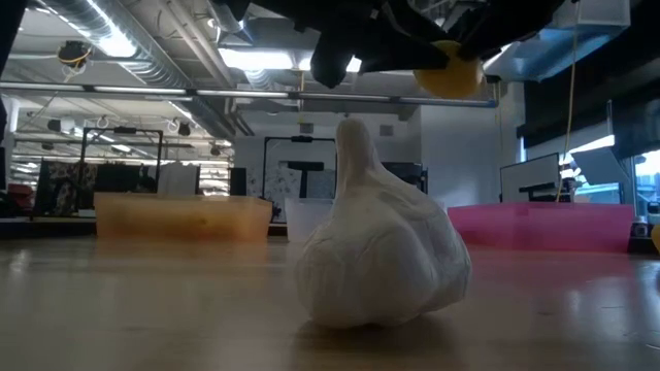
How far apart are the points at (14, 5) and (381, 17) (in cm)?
42.7
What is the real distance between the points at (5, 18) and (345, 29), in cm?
41.1
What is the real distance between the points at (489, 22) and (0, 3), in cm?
51.7
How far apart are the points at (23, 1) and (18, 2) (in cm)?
0.6
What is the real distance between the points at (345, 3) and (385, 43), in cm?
5.9
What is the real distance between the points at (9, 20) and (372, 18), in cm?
42.1
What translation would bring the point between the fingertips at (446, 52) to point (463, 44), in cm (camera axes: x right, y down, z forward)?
1.2, -0.2, -1.0
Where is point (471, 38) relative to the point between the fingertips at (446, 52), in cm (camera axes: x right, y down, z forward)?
1.9, -0.7, -1.2
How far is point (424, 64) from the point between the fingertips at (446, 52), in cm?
3.5
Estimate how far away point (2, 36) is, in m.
0.383
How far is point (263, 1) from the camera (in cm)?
32.0
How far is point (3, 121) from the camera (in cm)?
39.4
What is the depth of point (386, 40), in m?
0.294
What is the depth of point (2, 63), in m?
0.390
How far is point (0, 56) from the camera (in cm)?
38.6
